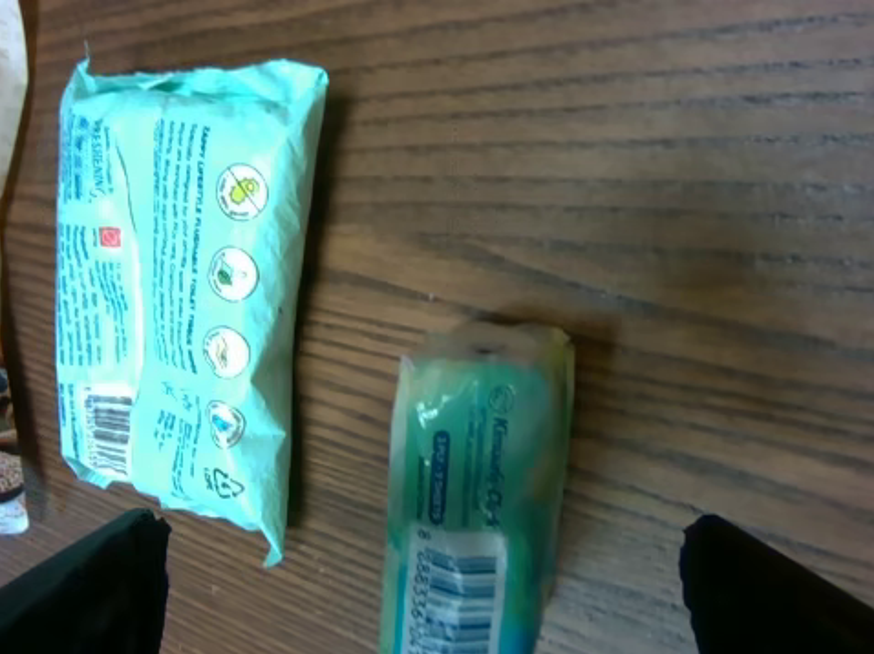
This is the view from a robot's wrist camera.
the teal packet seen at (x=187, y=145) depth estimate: 5.5 inches
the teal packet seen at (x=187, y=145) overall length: 4.5 inches
